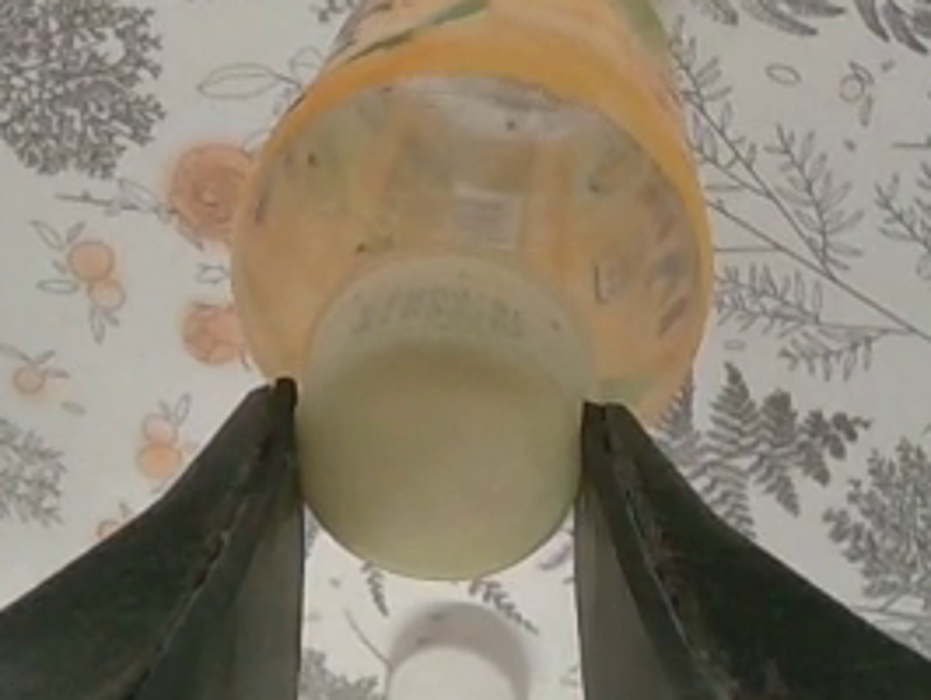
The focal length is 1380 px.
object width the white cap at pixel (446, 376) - 28 mm
